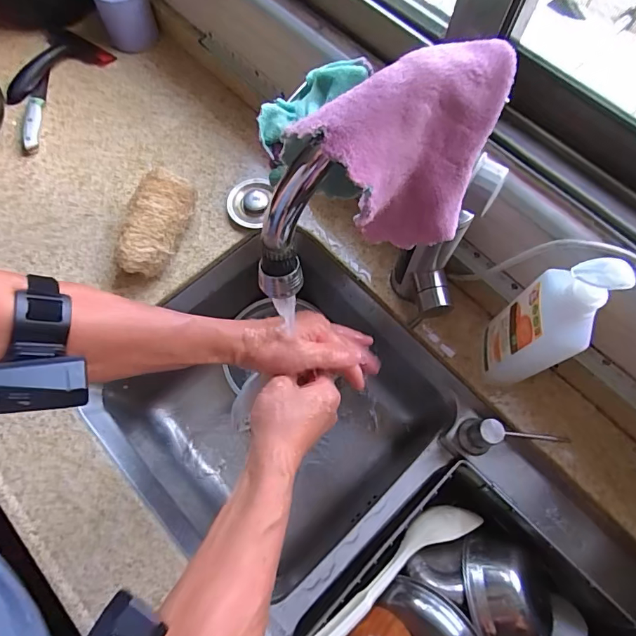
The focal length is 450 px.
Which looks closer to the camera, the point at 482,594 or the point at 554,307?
the point at 554,307

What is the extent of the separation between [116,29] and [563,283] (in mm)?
781

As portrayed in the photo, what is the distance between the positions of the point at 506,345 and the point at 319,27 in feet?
1.408

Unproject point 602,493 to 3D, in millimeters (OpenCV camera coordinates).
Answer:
(332, 204, 531)

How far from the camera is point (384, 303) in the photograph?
60.9 cm

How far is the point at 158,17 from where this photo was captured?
2.486 feet

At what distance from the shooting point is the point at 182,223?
0.603 metres

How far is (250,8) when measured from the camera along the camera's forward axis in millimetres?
589

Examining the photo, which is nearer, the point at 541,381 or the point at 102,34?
the point at 541,381

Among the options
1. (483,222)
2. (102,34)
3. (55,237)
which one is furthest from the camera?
(102,34)

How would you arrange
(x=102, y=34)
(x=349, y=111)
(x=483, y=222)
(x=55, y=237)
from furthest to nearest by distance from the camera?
(x=102, y=34), (x=55, y=237), (x=483, y=222), (x=349, y=111)

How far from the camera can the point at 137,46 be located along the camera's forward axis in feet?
2.483

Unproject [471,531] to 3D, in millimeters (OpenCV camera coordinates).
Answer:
(190, 264, 564)

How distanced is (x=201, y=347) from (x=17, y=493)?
0.308m

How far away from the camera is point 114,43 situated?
2.502ft

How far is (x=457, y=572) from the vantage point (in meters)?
0.530

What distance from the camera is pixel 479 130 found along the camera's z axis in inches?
10.94

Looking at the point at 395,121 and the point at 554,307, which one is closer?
the point at 395,121

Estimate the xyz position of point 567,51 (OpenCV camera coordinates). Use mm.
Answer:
(353, -377, 626)

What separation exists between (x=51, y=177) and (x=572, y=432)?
0.805 metres

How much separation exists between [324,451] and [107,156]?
579 mm

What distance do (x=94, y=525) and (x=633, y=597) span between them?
61.0cm

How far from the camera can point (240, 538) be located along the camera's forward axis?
1.059 feet
